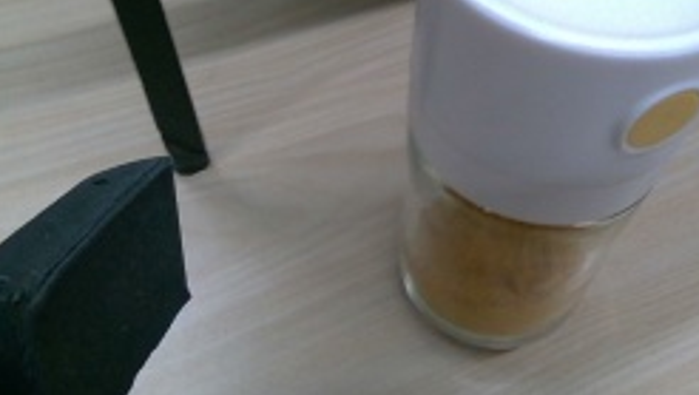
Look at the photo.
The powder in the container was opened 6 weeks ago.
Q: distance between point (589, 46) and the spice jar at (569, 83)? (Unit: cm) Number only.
0.8
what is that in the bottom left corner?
It's a dark, angular piece that looks like part of the gripper.
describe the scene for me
A glass jar with a tall white lid stands on a pale wood-grain surface, with yellowish-brown powder inside. A dark, blocky part that looks like a gripper finger comes in from the left edge, and a thin dark bar reaches down from the top. The image is a bit blurry.
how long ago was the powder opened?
It was opened 6 weeks ago.
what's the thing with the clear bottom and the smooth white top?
glass jar of brownish powder
